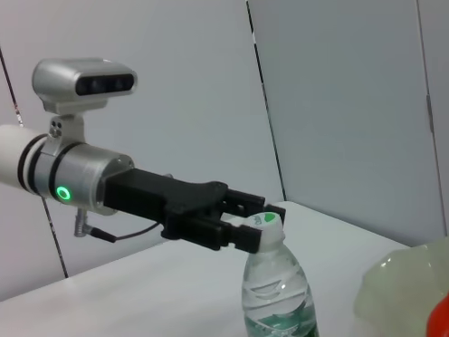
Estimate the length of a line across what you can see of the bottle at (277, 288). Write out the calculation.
Physical size ≈ 5.6 cm
Endpoints: (242, 294), (308, 284)
Size in pixels = sqrt((308 - 242)^2 + (294 - 284)^2) = 67 px
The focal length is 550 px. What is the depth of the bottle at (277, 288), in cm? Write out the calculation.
Depth = focal length * physical size / size in pixels = 550 * 5.6 / 67 = 46.0 cm
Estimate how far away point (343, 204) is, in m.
0.897
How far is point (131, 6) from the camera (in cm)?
89.5
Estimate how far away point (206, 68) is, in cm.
96.7
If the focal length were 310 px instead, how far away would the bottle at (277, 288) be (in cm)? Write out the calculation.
Depth = focal length * physical size / size in pixels = 310 * 5.6 / 67 = 25.9 cm
